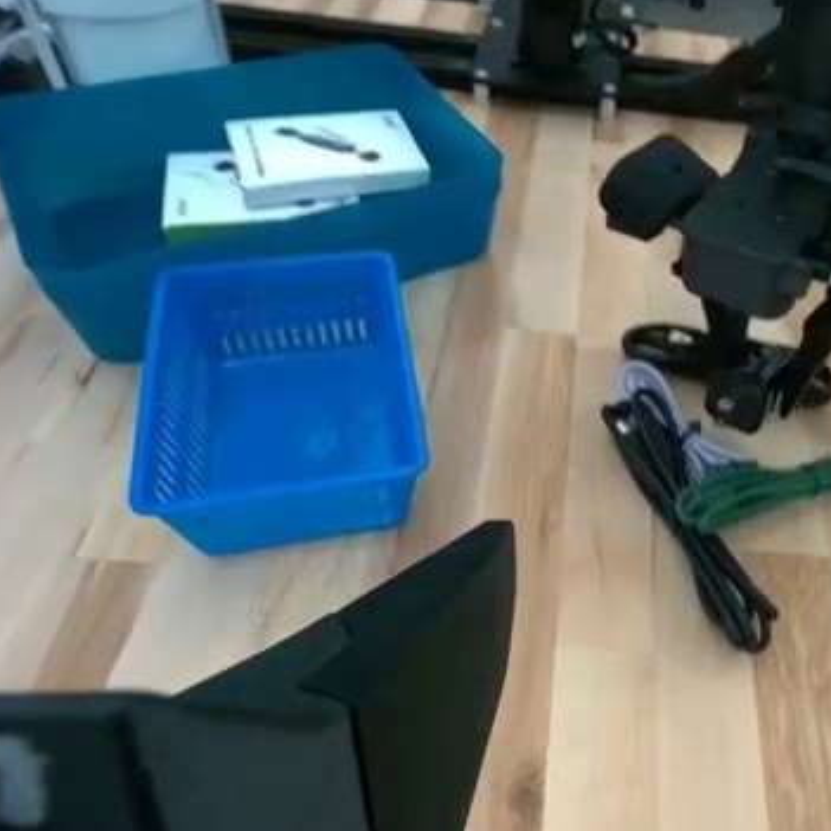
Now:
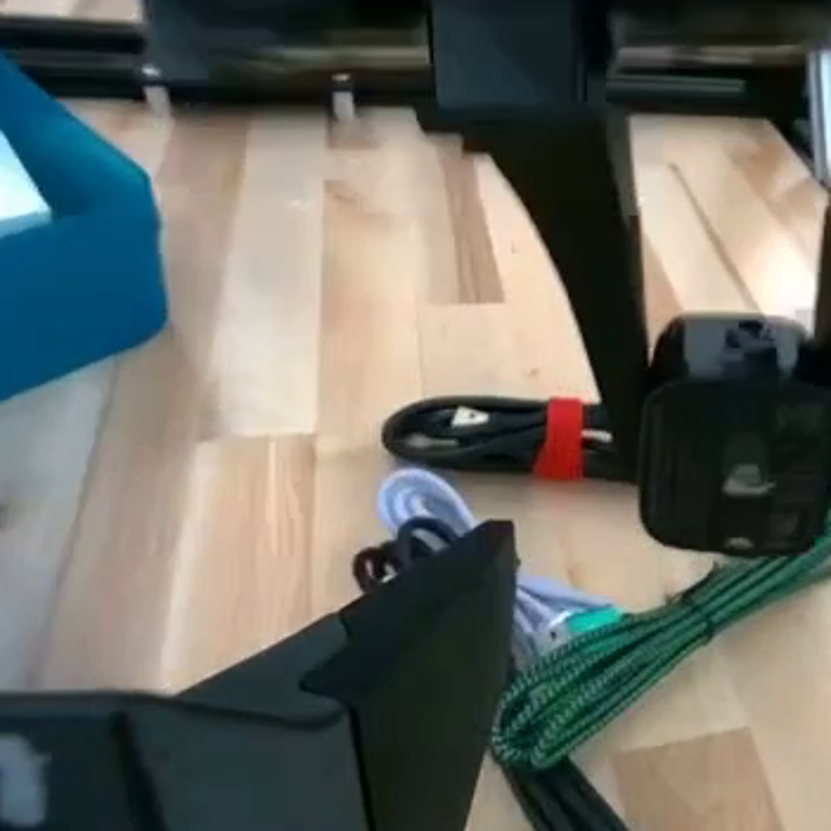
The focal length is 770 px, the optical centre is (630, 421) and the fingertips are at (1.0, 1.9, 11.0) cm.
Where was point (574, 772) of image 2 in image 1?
[718, 541]
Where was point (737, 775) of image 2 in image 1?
[817, 579]
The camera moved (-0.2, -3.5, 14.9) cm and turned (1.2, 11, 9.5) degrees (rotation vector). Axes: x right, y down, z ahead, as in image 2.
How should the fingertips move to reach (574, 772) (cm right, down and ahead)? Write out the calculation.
Match in image 1: (718, 541)
Lens distortion: small
Without the rotation = (718, 541) rotated by (-1.2, -11, -9.5) degrees = (590, 553)
Disparity in y = 553 − 772 = -219 px
Pixels from centre = 553 − 421 = 132 px
Depth = (focal length × move down − pixels from centre × move ahead) / disparity = (770 × (-3.5) − 132 × 14.9) / (-219) = (-2695 − 1966.8) / (-219) = -4661.8 / (-219) = 21.3 cm
Right of the camera = (x − centre x) × depth / focal length = (574 − 630) × 21.3 / 770 = -1.5 cm
Down from the camera = (y − centre y) × depth / focal length = (772 − 421) × 21.3 / 770 = 9.7 cm
Offset = (right, down, depth) − fingertips = (-1.5, 9.7, 21.3) − (1.0, 1.9, 11.0) = (-2.5, 7.8, 10.3) cm
Is that point where the fingertips would close? no
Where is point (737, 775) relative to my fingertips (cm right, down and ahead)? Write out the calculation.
Match in image 1: (817, 579)
Lens distortion: small
Without the rotation = (817, 579) rotated by (-1.2, -11, -9.5) degrees = (691, 571)
Disparity in y = 571 − 775 = -204 px
Pixels from centre = 571 − 421 = 150 px
Depth = (focal length × move down − pixels from centre × move ahead) / disparity = (770 × (-3.5) − 150 × 14.9) / (-204) = (-2695 − 2235) / (-204) = -4930 / (-204) = 24.2 cm
Right of the camera = (x − centre x) × depth / focal length = (737 − 630) × 24.2 / 770 = 3.4 cm
Down from the camera = (y − centre y) × depth / focal length = (775 − 421) × 24.2 / 770 = 11.1 cm
Offset = (right, down, depth) − fingertips = (3.4, 11.1, 24.2) − (1.0, 1.9, 11.0) = (2.4, 9.2, 13.2) cm
Is that point where the fingertips would close? no
